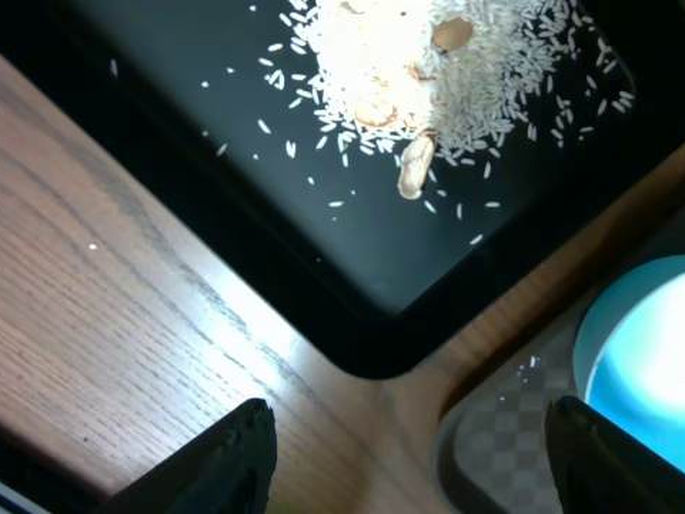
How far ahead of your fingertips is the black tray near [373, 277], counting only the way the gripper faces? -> Around 5.0 inches.
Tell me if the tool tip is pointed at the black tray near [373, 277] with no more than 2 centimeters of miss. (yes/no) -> No.
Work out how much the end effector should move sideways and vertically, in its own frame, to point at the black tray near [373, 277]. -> Left: 0.6 inches and down: 1.4 inches.
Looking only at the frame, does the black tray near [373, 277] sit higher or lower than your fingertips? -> Higher.
